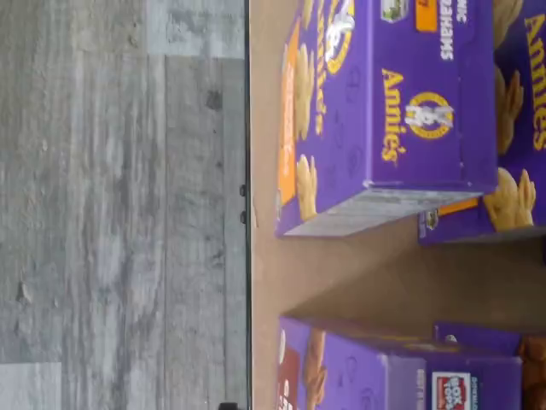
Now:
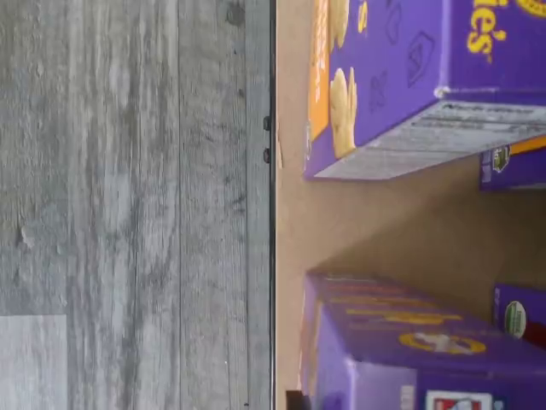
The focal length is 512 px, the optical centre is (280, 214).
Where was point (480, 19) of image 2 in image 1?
[389, 140]
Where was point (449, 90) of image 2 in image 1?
[372, 182]
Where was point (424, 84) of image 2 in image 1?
[358, 178]
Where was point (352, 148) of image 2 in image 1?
[314, 213]
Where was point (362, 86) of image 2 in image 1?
[320, 171]
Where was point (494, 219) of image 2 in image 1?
[430, 269]
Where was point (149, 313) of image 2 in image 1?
[136, 358]
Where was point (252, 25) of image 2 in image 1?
[228, 109]
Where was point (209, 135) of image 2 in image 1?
[192, 200]
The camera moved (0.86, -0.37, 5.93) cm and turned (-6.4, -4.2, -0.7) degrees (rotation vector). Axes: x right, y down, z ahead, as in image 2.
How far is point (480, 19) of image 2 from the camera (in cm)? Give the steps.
Match in image 1: (389, 140)
Lens distortion: small
Corrected for the turn = (389, 140) rotated by (6.4, 4.2, 0.7) degrees = (433, 80)
Shift in y = 80 − 19 = 61 px
Pixels from centre = 80 − 214 = -134 px
Depth = (focal length × move down − pixels from centre × move ahead) ÷ shift = (512 × (-0.37) − (-134) × 5.93) ÷ 61 = (-189.44 − (-794.62)) ÷ 61 = 605.18 ÷ 61 = 9.9 cm
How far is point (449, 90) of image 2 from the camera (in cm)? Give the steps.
Match in image 1: (372, 182)
Lens distortion: small
Corrected for the turn = (372, 182) rotated by (6.4, 4.2, 0.7) degrees = (414, 124)
Shift in x = 414 − 449 = -35 px
Pixels from centre = 414 − 280 = 134 px
Depth = (focal length × move right − pixels from centre × move ahead) ÷ shift = (512 × 0.86 − 134 × 5.93) ÷ (-35) = (440.32 − 794.62) ÷ (-35) = -354.3 ÷ (-35) = 10.1 cm
